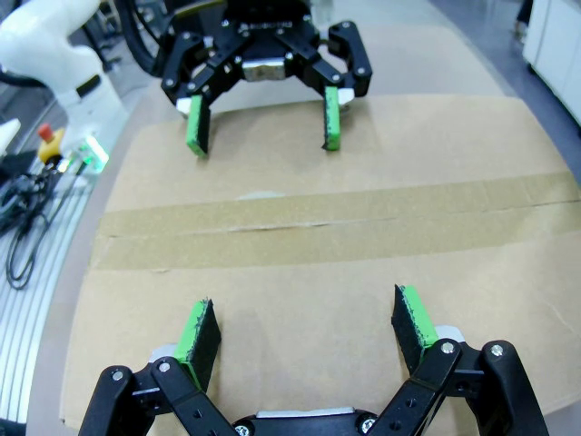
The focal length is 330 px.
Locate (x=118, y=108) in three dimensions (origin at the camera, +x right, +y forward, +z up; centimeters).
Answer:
(-32.0, 51.2, 20.9)

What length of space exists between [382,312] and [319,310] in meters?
0.032

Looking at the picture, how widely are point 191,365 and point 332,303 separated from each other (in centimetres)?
8.0

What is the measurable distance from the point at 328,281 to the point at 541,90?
7.100ft

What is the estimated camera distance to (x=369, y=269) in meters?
0.167

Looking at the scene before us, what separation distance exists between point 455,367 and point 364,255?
91 millimetres

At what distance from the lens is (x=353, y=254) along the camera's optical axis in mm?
173

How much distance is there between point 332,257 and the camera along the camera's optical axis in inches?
6.82

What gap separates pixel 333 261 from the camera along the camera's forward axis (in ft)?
0.564

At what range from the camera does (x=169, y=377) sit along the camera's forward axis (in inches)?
3.51

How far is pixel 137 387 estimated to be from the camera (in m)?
0.087

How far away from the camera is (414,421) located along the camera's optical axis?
0.070 meters

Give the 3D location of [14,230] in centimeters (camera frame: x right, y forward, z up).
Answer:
(-55.4, 48.2, -1.2)

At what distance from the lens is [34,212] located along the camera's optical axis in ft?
1.651

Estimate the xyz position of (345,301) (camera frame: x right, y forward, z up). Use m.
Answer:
(0.025, 0.159, -0.038)

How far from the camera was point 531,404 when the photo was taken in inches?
2.47

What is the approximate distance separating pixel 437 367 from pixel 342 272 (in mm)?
86
